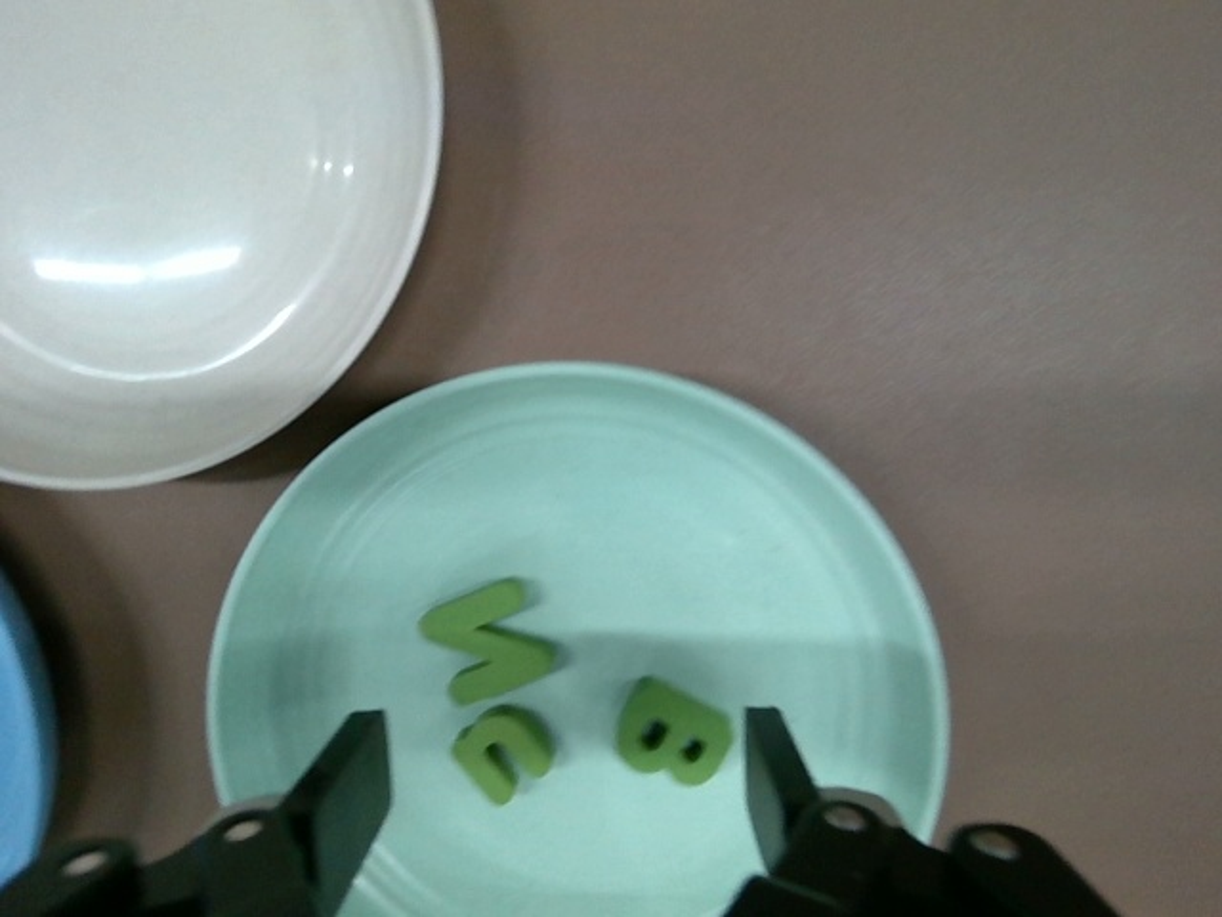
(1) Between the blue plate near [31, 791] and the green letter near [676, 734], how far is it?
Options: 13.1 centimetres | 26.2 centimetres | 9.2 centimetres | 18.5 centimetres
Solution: 18.5 centimetres
